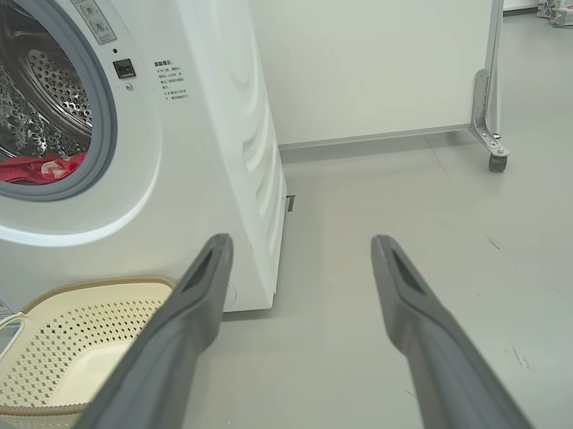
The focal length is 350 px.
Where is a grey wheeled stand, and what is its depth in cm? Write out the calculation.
Location: (486, 137)
Opposite edges: (474, 79), (497, 171)
Size in the image = √((497 - 474)² + (171 - 79)²) = 95 px
Actual size ≈ 26.4 cm
Distance from the camera = focal length × actual size / size in the image = 350 × 26.4 / 95 = 97.3 cm
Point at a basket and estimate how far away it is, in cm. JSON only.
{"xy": [35, 388], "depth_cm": 56.4}
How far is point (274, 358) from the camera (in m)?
0.60
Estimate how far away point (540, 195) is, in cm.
81.2
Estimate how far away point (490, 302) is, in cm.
60.8
